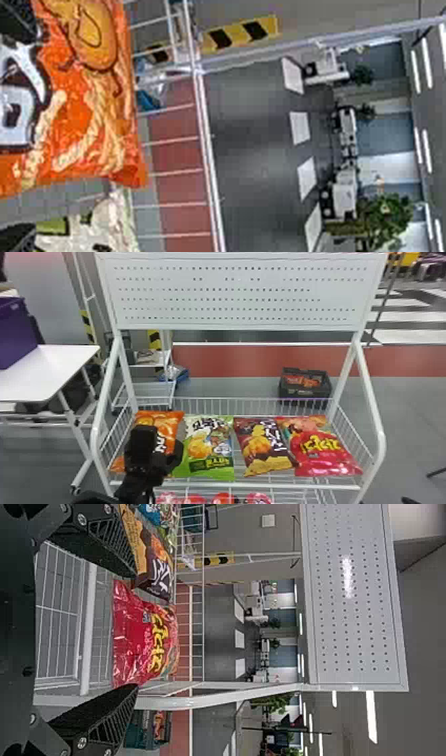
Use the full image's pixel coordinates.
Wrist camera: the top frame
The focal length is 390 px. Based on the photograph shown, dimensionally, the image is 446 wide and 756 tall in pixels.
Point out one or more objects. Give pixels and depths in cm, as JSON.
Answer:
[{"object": "orange snack bag", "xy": [13, 111], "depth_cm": 19.7}]

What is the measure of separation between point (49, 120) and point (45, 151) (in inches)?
0.70

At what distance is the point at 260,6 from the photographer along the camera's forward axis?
2015 millimetres

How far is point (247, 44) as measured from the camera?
2.145 metres

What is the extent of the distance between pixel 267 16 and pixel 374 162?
9812 millimetres

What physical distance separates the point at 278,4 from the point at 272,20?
3.21 inches

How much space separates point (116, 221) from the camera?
310 mm

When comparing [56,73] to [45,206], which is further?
[45,206]

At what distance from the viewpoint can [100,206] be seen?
0.302 m

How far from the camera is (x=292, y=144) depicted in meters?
6.862

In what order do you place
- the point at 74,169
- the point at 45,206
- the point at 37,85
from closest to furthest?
the point at 37,85
the point at 74,169
the point at 45,206

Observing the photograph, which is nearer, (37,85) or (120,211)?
(37,85)

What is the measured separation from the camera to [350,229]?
780.7 cm

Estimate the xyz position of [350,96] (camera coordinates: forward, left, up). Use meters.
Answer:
(11.356, -3.542, 0.809)

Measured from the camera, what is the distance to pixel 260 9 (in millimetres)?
2020

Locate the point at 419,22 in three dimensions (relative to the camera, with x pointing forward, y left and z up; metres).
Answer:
(1.351, -0.642, 0.340)

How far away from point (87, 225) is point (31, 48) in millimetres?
137

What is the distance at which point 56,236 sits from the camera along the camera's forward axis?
0.813ft
